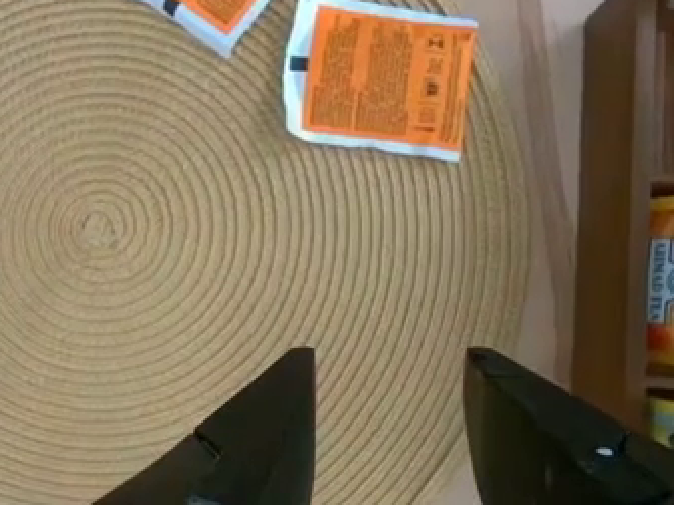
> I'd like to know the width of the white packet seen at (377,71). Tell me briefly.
8.0 centimeters
